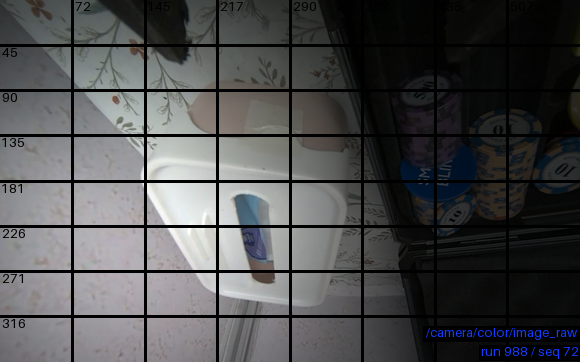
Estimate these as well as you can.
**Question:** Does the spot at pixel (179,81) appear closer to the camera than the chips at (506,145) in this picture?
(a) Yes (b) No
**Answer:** b

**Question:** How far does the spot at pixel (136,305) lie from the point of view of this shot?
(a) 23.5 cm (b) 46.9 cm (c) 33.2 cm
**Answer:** c

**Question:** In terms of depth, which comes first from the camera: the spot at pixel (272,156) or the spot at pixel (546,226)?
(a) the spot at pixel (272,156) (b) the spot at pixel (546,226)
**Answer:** a

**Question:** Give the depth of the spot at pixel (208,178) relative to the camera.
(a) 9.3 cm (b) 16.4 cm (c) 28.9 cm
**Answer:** b

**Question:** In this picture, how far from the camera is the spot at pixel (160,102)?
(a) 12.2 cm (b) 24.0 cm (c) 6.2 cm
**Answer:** b

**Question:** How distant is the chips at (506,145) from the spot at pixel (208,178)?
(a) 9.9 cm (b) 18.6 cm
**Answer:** b

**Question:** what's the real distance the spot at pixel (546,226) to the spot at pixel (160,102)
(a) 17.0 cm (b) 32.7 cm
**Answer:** b

